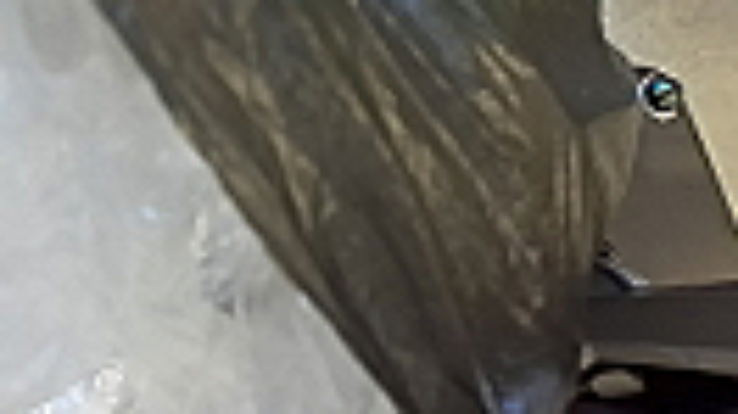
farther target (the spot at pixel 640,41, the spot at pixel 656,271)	The spot at pixel 640,41
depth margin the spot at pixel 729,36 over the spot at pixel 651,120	61.0 cm
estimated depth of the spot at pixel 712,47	118.6 cm
